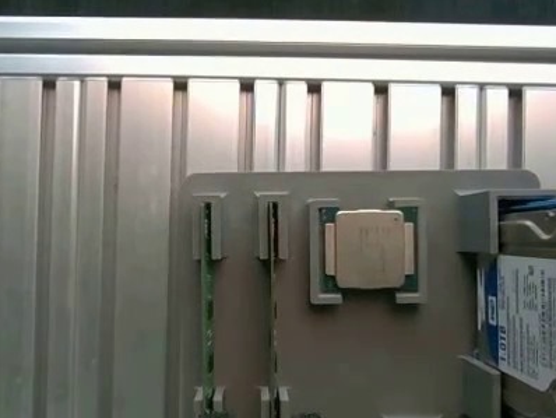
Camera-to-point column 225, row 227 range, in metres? 0.317 metres.
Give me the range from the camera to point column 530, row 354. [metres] 0.258 metres.
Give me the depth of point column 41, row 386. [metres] 0.313 metres.
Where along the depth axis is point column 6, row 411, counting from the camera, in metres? 0.311 metres.
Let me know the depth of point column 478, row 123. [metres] 0.337 metres.
